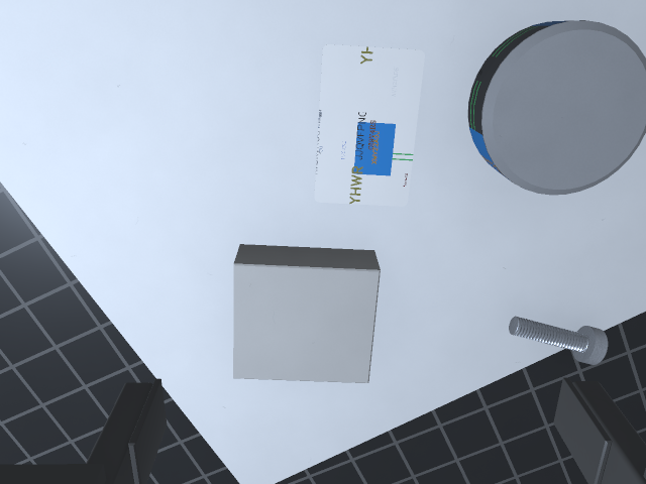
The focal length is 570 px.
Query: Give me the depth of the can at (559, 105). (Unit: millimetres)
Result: 274
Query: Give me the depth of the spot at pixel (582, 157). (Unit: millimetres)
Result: 284
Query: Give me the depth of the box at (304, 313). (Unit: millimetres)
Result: 315
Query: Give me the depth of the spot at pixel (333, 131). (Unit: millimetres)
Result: 310
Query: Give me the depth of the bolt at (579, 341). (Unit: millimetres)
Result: 344
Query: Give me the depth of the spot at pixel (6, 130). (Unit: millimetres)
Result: 307
